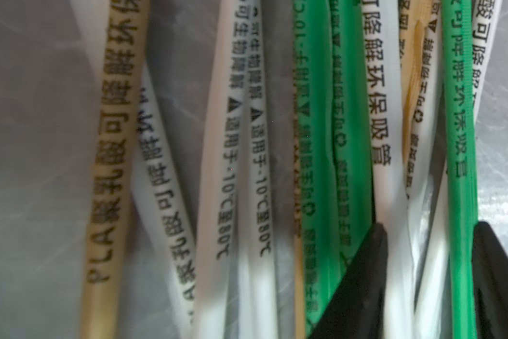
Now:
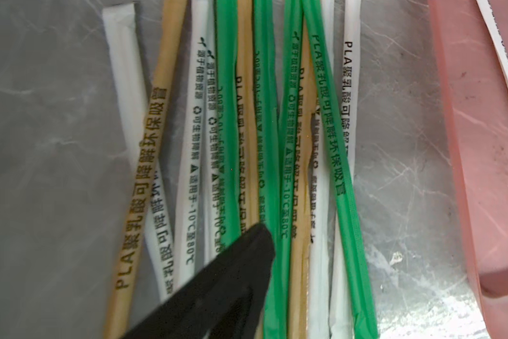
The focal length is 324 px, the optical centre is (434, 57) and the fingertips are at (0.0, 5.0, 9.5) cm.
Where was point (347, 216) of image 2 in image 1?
[465, 205]
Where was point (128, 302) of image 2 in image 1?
[115, 300]
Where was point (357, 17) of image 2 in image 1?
out of view
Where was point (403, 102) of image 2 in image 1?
out of view
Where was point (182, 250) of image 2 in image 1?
[210, 236]
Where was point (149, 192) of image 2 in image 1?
[132, 127]
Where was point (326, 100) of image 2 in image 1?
[458, 9]
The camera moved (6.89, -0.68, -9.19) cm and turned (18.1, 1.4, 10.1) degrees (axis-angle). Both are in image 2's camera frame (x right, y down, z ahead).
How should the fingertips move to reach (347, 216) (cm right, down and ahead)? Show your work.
Match in image 1: (465, 205)
Lens distortion: small
Corrected for the turn = (465, 205) rotated by (-18.1, -1.4, -10.1) degrees = (505, 344)
Shift in x = 505 - 347 = 158 px
Pixels from centre = 505 - 434 = 71 px
Depth = (focal length · move right - pixels from centre · move ahead) / shift = (324 · 6.89 - 71 · (-9.19)) / 158 = (2232.36 - (-652.49)) / 158 = 2884.85 / 158 = 18.3 cm
Right of the camera ≈ -4.8 cm
Down from the camera ≈ 8.4 cm
Offset = (right, down, depth) - fingertips = (-4.8, 8.4, 18.3) - (0.0, 5.0, 9.5) = (-4.8, 3.4, 8.8) cm
Between the fingers? no
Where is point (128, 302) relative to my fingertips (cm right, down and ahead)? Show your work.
Match in image 1: (115, 300)
Lens distortion: small
Corrected for the turn = (115, 300) rotated by (-18.1, -1.4, -10.1) degrees = (31, 627)
Shift in y = 627 - 302 = 325 px
Pixels from centre = 627 - 57 = 570 px
Depth = (focal length · move down - pixels from centre · move ahead) / shift = (324 · (-0.68) - 570 · (-9.19)) / 325 = (-220.32 - (-5238.3)) / 325 = 5017.98 / 325 = 15.4 cm
Right of the camera ≈ -14.6 cm
Down from the camera ≈ 11.0 cm
Offset = (right, down, depth) - fingertips = (-14.6, 11.0, 15.4) - (0.0, 5.0, 9.5) = (-14.6, 6.0, 5.9) cm
Between the fingers? no
